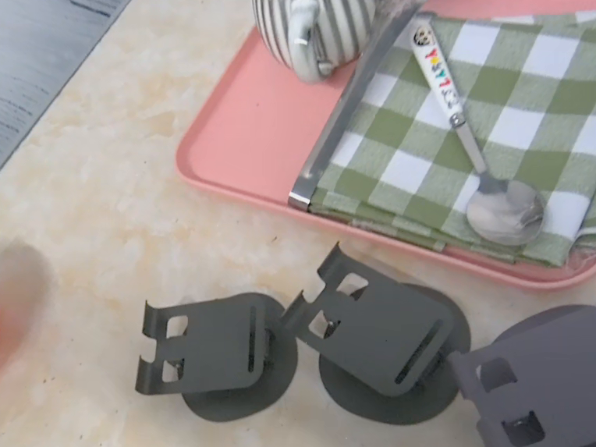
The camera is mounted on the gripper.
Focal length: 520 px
**What's farther from the viewpoint: the spoon located at x=502, y=213 or the spot at x=187, y=135?**
the spot at x=187, y=135

**nearer the camera? the spot at x=438, y=37 or the spot at x=569, y=140**
the spot at x=569, y=140

